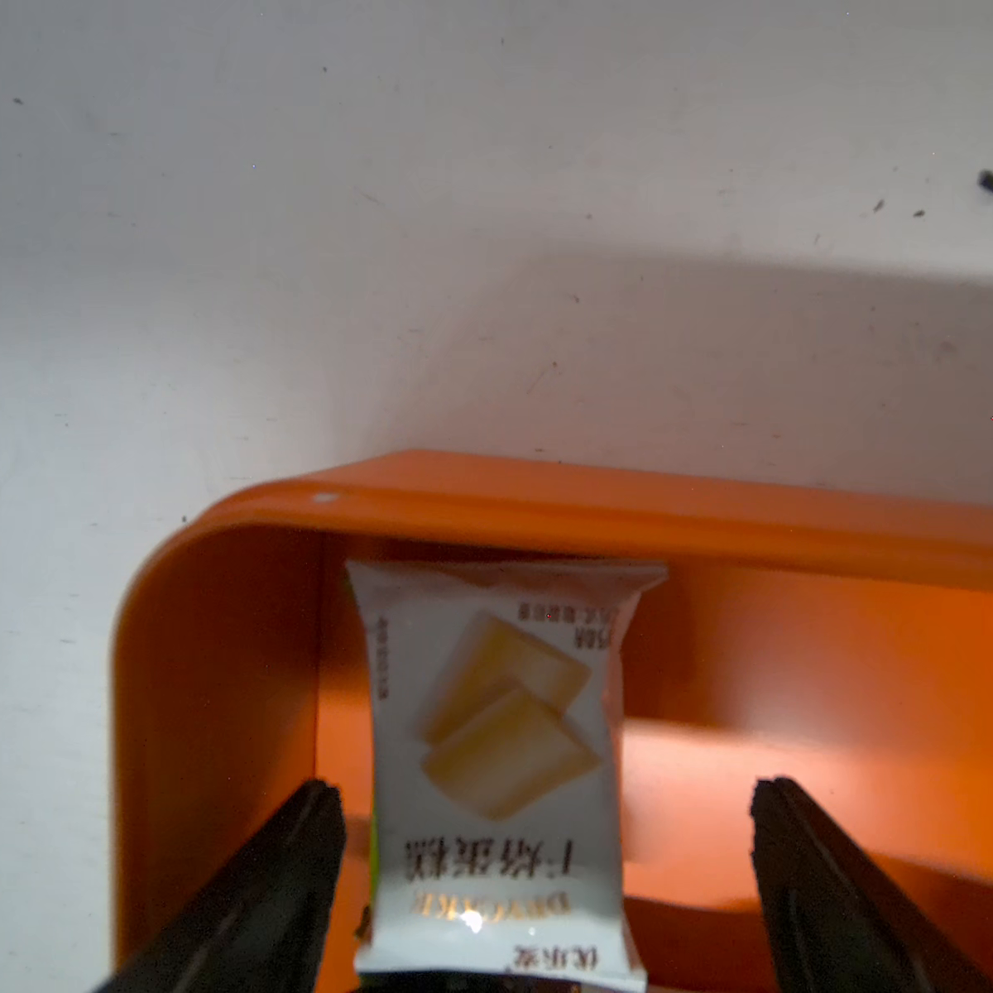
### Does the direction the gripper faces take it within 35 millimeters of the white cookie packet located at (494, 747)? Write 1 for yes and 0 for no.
1

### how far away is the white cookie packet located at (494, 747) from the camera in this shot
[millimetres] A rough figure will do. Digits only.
90

